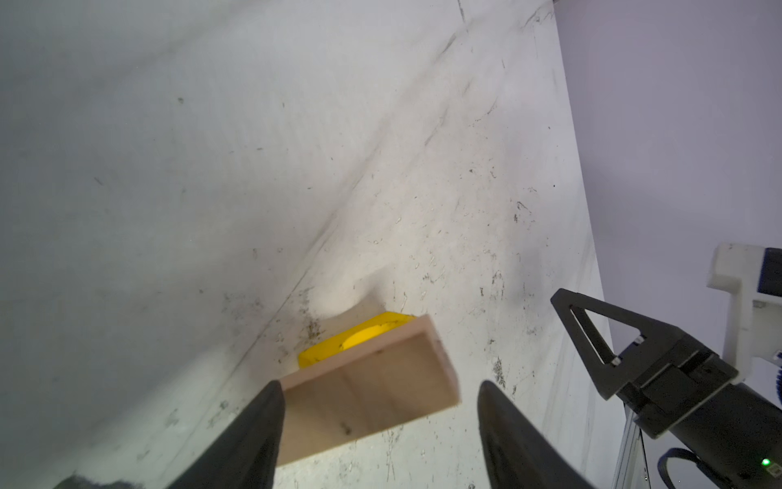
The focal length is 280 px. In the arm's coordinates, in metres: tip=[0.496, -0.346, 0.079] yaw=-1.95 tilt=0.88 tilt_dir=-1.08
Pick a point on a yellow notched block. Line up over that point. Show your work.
Yellow notched block: pixel (313, 352)
Spot straight below the gripper: (313, 366)
Error right in the image ≈ -0.003 m
Error up in the image ≈ 0.007 m
Image right, in the arm's axes = (cos(yaw), sin(yaw)) = (cos(-1.95), sin(-1.95)) = (-0.370, -0.929)
Image up, in the arm's axes = (-sin(yaw), cos(yaw)) = (0.929, -0.370)
Move = error right · image right + error up · image up = -0.003 · (-0.370, -0.929) + 0.007 · (0.929, -0.370) = (0.008, 0.000) m
New position = tip + move = (0.496, -0.346) + (0.008, 0.000) = (0.504, -0.346) m
Distance to move = √(0.008² + 0.000²) = 0.008 m
Lined up already (within 0.02 m)? 0.008 < 0.02, so yes
